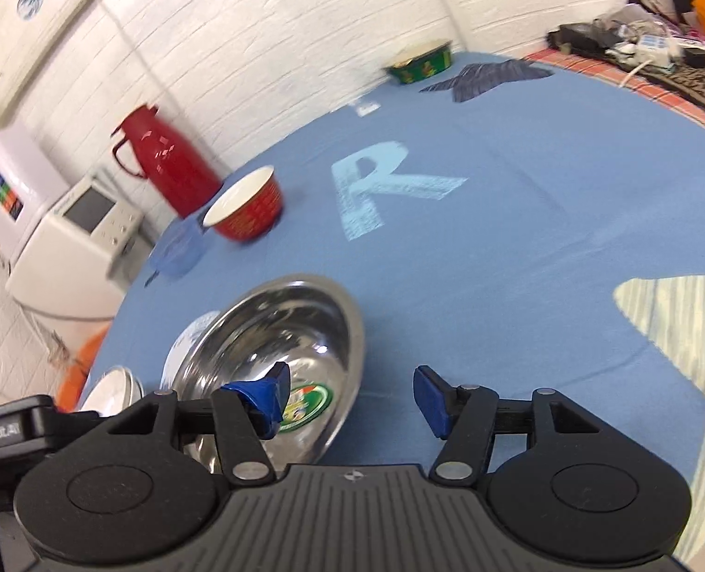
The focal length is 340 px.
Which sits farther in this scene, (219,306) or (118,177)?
(118,177)

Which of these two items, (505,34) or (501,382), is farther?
(505,34)

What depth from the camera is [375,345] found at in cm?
21.2

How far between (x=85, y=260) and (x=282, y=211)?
595 mm

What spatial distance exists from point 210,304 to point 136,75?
69.6cm

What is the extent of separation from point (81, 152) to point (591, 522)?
1.113 m

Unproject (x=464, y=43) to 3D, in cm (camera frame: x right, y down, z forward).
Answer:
(26.8, -58.3, 65.0)

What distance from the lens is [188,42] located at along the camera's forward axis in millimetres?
589

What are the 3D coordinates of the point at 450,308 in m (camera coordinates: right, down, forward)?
(0.058, 0.014, 0.200)

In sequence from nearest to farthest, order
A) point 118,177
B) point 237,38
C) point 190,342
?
point 190,342 → point 237,38 → point 118,177

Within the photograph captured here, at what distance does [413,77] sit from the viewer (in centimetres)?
58.5

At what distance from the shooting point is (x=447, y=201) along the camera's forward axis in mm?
272

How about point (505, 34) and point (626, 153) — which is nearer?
point (626, 153)

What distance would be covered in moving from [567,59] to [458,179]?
62.9 cm

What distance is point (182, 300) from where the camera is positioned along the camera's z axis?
0.418m

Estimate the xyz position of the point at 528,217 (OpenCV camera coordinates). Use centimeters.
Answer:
(12.1, -4.7, 21.4)

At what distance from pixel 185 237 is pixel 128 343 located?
195 millimetres

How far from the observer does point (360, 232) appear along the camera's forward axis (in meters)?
0.305

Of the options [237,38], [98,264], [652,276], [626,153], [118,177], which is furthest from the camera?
[118,177]

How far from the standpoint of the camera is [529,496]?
0.148 feet

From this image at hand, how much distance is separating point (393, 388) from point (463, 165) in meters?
0.219

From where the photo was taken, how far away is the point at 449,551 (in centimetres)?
3.7

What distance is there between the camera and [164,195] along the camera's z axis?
719 millimetres
